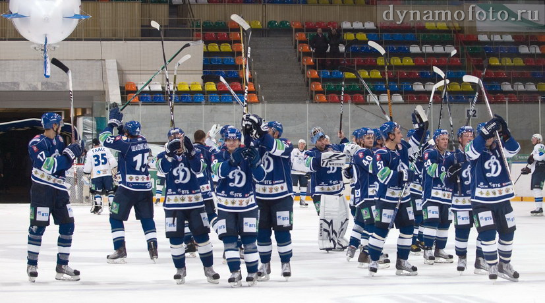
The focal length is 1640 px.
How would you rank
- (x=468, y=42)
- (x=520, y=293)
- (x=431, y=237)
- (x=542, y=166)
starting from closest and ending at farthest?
1. (x=520, y=293)
2. (x=431, y=237)
3. (x=542, y=166)
4. (x=468, y=42)

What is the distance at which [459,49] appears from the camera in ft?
160

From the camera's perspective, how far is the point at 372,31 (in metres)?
50.4

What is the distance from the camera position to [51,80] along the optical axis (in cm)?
4350

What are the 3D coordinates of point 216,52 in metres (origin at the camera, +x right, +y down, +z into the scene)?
(-1.63, -2.89, 47.78)

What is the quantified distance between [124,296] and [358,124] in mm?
23752

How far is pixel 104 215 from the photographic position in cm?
3102

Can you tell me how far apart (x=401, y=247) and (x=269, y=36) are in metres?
36.2

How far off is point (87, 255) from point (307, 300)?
272 inches

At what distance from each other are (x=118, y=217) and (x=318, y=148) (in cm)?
253

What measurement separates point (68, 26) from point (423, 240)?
41.9 ft

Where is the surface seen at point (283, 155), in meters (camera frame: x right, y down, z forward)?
(0.10, 0.03, 14.91)

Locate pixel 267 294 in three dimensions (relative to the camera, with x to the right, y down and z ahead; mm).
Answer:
(-37, 1148, 13141)

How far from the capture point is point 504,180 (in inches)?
564

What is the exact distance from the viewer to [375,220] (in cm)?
1542

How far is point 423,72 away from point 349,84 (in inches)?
153

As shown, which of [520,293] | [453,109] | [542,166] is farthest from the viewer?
[453,109]

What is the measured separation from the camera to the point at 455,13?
164 ft

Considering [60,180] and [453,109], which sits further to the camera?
[453,109]

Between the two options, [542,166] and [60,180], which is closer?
[60,180]

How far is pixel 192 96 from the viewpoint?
135ft

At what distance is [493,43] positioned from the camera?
48062 millimetres

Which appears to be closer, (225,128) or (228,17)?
(225,128)
